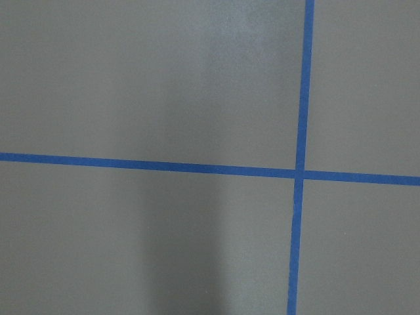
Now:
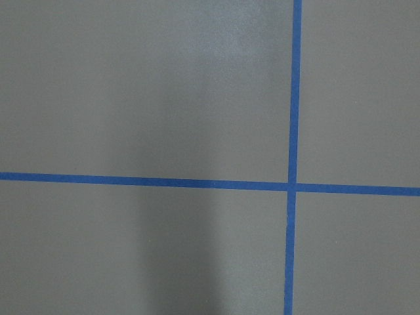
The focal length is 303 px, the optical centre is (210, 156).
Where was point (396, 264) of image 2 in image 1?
[407, 259]
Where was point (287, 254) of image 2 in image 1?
[292, 244]
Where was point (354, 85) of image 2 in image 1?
[367, 69]
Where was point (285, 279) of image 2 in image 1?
[290, 271]
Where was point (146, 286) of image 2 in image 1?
[143, 274]
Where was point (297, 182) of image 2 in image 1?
[305, 169]
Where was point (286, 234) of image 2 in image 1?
[292, 224]
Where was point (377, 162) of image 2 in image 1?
[390, 150]
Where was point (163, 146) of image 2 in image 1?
[165, 129]
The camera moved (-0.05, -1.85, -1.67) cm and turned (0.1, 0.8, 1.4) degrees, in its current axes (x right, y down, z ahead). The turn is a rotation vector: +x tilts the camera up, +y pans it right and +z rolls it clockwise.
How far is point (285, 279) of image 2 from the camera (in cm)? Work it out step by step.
Match in image 1: (290, 271)
Lens distortion: small
With the camera's turn undone = (290, 271) rotated by (-0.1, -0.8, -1.4) degrees = (288, 269)
Parallax in y = 269 − 279 = -10 px
Pixels from centre = 269 − 156 = 113 px
Depth = (focal length × move down − pixels from centre × move ahead) ÷ parallax = (303 × (-1.85) − 113 × (-1.67)) ÷ (-10) = (-560.55 − (-188.71)) ÷ (-10) = -371.84 ÷ (-10) = 37.2 cm
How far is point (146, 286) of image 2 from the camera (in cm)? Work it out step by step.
Match in image 1: (143, 274)
Lens distortion: small
With the camera's turn undone = (143, 274) rotated by (-0.1, -0.8, -1.4) degrees = (141, 277)
Parallax in y = 277 − 286 = -9 px, too small to triangulate
Depth ≈ 37.7 cm
